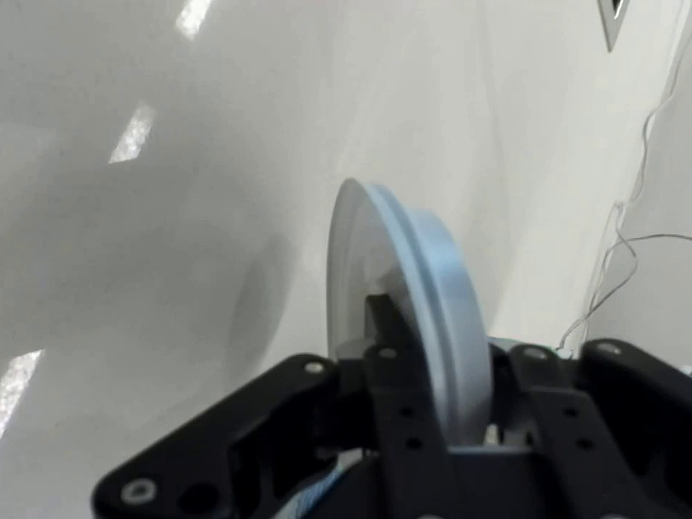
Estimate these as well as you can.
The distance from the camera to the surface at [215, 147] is 0.16 meters.
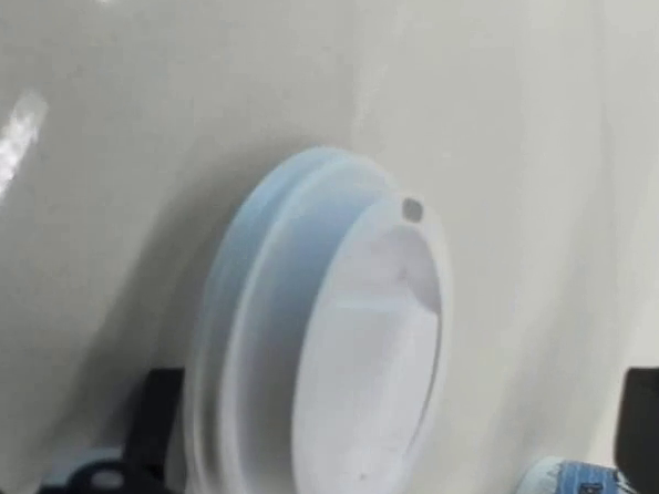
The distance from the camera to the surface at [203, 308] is 0.16 meters.
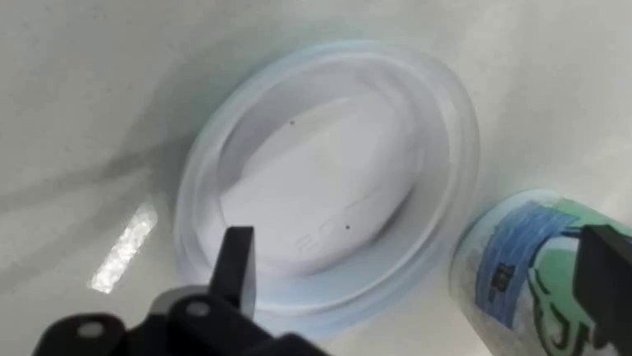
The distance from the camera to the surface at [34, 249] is 0.16 meters.
